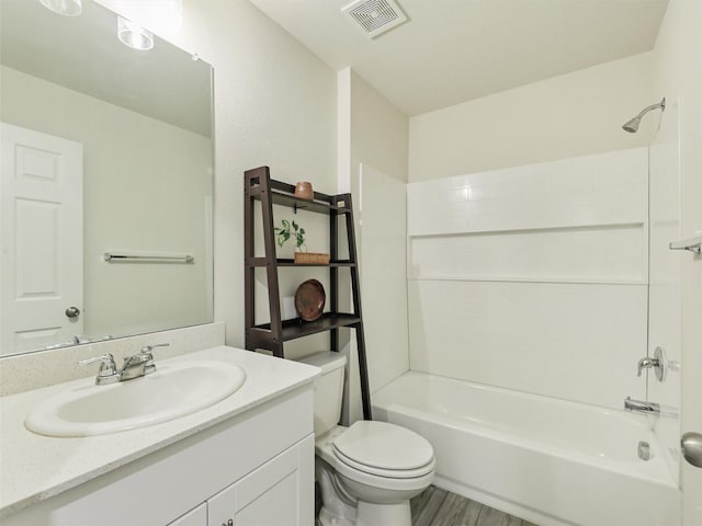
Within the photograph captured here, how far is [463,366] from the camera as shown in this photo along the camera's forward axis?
95.3 inches

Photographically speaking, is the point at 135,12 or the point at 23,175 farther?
the point at 135,12

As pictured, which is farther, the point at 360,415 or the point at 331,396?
the point at 360,415

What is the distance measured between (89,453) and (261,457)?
43 cm

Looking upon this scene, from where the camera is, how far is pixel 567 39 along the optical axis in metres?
1.84

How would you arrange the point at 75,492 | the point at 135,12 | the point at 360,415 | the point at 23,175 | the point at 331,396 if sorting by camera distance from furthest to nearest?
the point at 360,415 → the point at 331,396 → the point at 135,12 → the point at 23,175 → the point at 75,492

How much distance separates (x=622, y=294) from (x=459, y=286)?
0.94 m

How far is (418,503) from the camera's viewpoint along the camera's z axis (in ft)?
5.66

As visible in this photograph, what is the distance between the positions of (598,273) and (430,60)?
64.8 inches

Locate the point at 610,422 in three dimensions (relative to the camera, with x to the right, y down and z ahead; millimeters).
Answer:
(1463, 900, 1859)

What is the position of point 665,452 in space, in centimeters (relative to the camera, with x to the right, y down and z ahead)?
(139, 84, 146)

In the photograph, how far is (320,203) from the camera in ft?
5.79

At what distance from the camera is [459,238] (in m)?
2.47

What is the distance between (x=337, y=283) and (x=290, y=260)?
1.53ft

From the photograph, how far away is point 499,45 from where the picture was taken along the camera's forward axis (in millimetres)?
1886

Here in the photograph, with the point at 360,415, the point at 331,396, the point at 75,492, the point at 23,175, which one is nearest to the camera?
the point at 75,492

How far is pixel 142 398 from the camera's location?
3.33 ft

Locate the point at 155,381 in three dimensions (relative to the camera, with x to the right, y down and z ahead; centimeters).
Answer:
(-62, 38, 104)

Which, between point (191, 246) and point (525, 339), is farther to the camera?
point (525, 339)

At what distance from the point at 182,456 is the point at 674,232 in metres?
1.84

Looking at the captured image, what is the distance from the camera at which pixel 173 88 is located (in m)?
1.31

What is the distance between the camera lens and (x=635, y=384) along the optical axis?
6.14 feet

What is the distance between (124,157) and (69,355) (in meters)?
0.68
